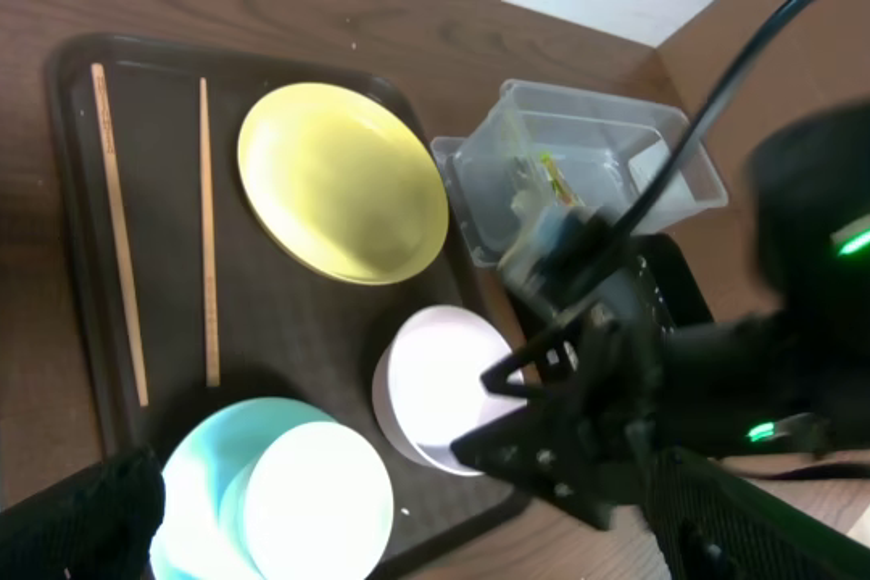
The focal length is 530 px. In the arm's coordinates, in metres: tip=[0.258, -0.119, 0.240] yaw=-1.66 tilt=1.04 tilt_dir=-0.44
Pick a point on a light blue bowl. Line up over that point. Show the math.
Light blue bowl: pixel (195, 545)
Going straight down, the gripper lands at: (180, 530)
Offset right in the image ≈ 0.009 m
Offset up in the image ≈ -0.006 m
Image right, in the arm's axes = (cos(yaw), sin(yaw)) = (cos(-1.66), sin(-1.66)) = (-0.089, -0.996)
Image up, in the arm's axes = (-sin(yaw), cos(yaw)) = (0.996, -0.089)
Move = offset right × image right + offset up × image up = 0.009 × (-0.089, -0.996) + (-0.006) × (0.996, -0.089) = (-0.007, -0.008) m
New position = tip + move = (0.258, -0.119) + (-0.007, -0.008) = (0.251, -0.127) m
Length of the move = √((-0.007)² + (-0.008)²) = 0.011 m
Lined up before moving (within 0.02 m)? 0.011 < 0.02, so yes
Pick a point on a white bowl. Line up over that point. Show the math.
White bowl: pixel (435, 403)
Going straight down, the gripper lands at: (180, 530)
Offset right in the image ≈ 0.173 m
Offset up in the image ≈ 0.098 m
Image right, in the arm's axes = (cos(yaw), sin(yaw)) = (cos(-1.66), sin(-1.66)) = (-0.089, -0.996)
Image up, in the arm's axes = (-sin(yaw), cos(yaw)) = (0.996, -0.089)
Move = offset right × image right + offset up × image up = 0.173 × (-0.089, -0.996) + 0.098 × (0.996, -0.089) = (0.082, -0.181) m
New position = tip + move = (0.258, -0.119) + (0.082, -0.181) = (0.340, -0.300) m
Length of the move = √(0.082² + (-0.181)²) = 0.199 m
Lined up before moving (within 0.02 m)? 0.199 ≥ 0.02, so no
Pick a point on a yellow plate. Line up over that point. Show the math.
Yellow plate: pixel (339, 169)
Going straight down, the gripper lands at: (180, 530)
Offset right in the image ≈ 0.077 m
Offset up in the image ≈ 0.280 m
Image right, in the arm's axes = (cos(yaw), sin(yaw)) = (cos(-1.66), sin(-1.66)) = (-0.089, -0.996)
Image up, in the arm's axes = (-sin(yaw), cos(yaw)) = (0.996, -0.089)
Move = offset right × image right + offset up × image up = 0.077 × (-0.089, -0.996) + 0.280 × (0.996, -0.089) = (0.272, -0.102) m
New position = tip + move = (0.258, -0.119) + (0.272, -0.102) = (0.530, -0.221) m
Length of the move = √(0.272² + (-0.102)²) = 0.290 m
Lined up before moving (within 0.02 m)? 0.290 ≥ 0.02, so no
